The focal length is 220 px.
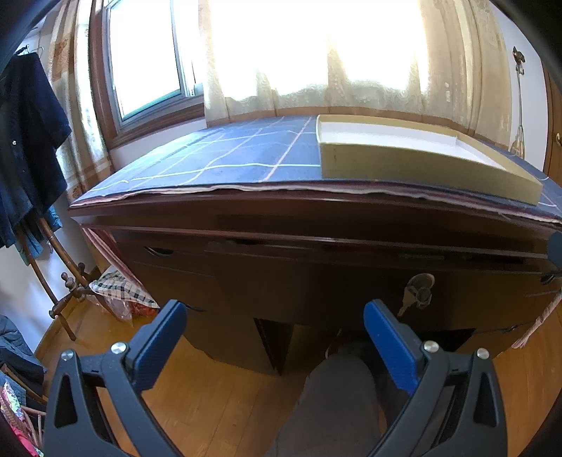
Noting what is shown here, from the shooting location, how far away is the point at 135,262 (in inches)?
15.52

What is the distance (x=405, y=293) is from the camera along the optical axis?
180 millimetres

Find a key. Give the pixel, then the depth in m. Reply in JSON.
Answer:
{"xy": [418, 292], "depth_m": 0.172}

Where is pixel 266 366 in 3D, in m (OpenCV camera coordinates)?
(-0.025, 0.390, 0.585)

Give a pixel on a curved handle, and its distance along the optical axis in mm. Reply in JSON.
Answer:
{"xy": [160, 250], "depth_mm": 336}

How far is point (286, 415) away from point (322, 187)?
723 millimetres

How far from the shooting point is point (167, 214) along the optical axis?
0.217m

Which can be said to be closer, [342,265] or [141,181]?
[342,265]

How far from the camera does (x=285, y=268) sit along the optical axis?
0.216m

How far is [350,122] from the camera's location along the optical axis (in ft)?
1.135

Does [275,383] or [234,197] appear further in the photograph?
[275,383]

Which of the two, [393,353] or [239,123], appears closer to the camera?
[393,353]

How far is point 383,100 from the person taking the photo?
506 millimetres

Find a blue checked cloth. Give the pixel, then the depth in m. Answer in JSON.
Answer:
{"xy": [225, 155], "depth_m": 0.283}

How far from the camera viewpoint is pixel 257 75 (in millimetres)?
546

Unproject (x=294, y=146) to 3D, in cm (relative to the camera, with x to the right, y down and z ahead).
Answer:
(2.7, -12.9, 27.5)

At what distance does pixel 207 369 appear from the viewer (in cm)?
69.5

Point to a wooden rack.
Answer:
(71, 283)

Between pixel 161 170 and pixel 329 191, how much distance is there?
0.830ft

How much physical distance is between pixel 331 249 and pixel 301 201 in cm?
6.4

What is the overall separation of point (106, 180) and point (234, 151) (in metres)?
0.317
